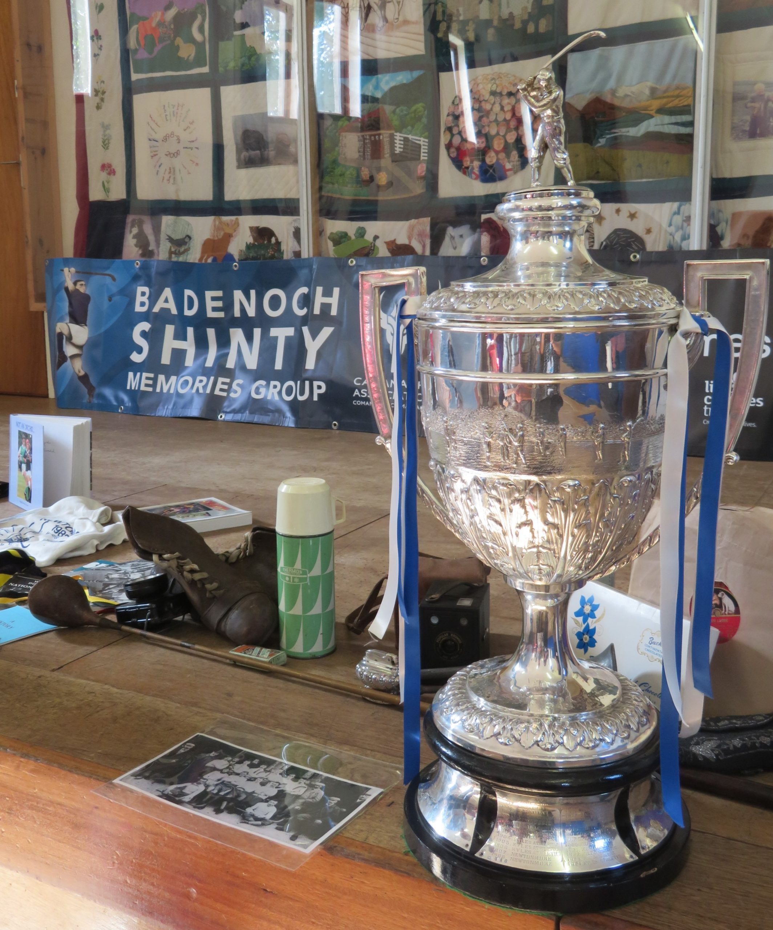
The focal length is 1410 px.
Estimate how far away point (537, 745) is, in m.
1.362
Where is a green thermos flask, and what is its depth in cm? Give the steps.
Location: (306, 565)
Edge pixels: (306, 478), (308, 656)
Size in the image = √((308 − 306)² + (656 − 478)²) = 178 px
Physical size ≈ 23.8 cm
Distance = focal length × physical size / size in the image = 1410 × 23.8 / 178 = 188.5 cm
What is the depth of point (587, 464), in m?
1.343
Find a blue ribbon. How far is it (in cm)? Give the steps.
Location: (701, 569)
Edge pixels: (672, 819), (724, 331)
Size in the image = √((724 − 672)² + (819 − 331)²) = 491 px
Physical size ≈ 47.5 cm
Distance = focal length × physical size / size in the image = 1410 × 47.5 / 491 = 136.4 cm
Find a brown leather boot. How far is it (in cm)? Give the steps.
Location: (208, 578)
Edge pixels: (125, 510), (274, 631)
Size in the image = √((274 − 125)² + (631 − 510)²) = 192 px
Physical size ≈ 27.2 cm
Distance = focal length × physical size / size in the image = 1410 × 27.2 / 192 = 199.8 cm
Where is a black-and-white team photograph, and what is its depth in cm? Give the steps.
Location: (250, 791)
Edge pixels: (128, 772), (356, 813)
Size in the image = √((356 − 128)² + (813 − 772)²) = 232 px
Physical size ≈ 25.0 cm
Distance = focal length × physical size / size in the image = 1410 × 25.0 / 232 = 151.9 cm
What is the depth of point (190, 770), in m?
1.566
